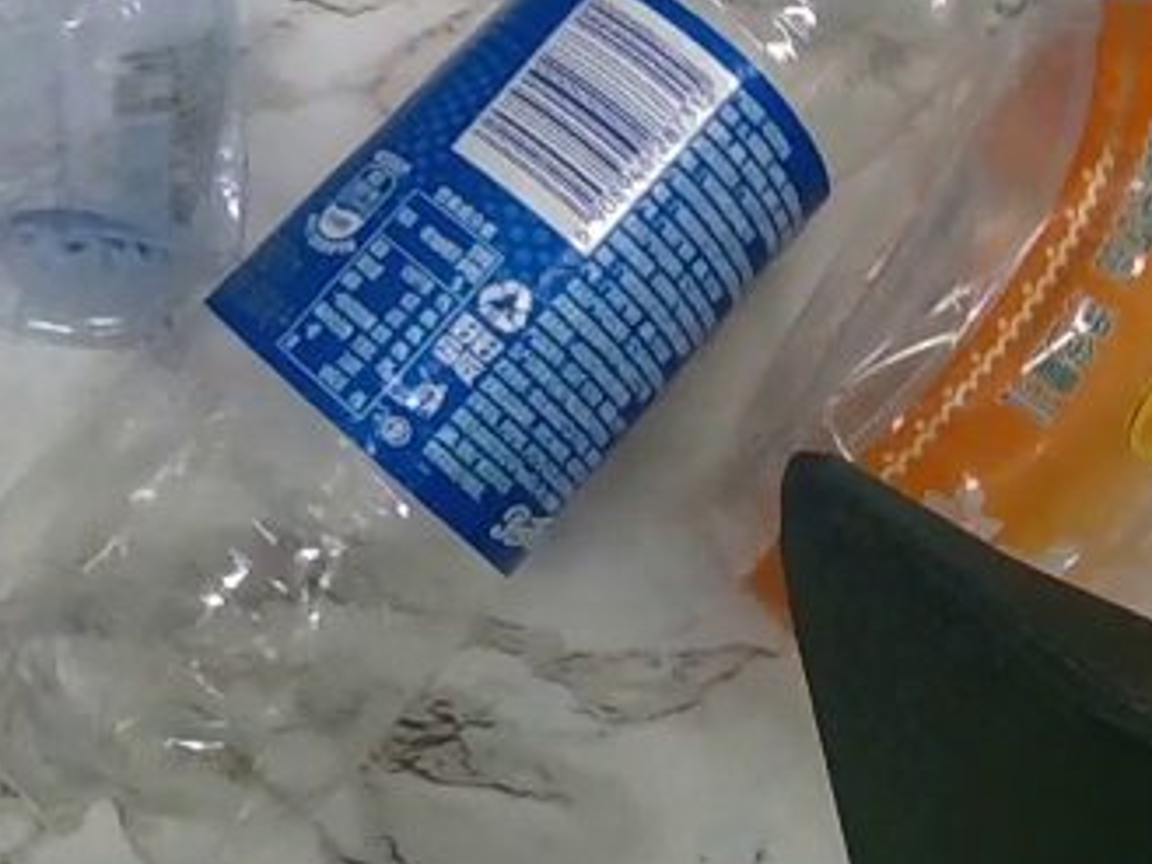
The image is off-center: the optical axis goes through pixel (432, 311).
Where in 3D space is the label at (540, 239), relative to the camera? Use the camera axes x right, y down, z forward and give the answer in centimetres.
(1.5, -1.0, 18.8)
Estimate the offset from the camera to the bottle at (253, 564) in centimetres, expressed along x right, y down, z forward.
(-2.9, 4.1, 22.3)
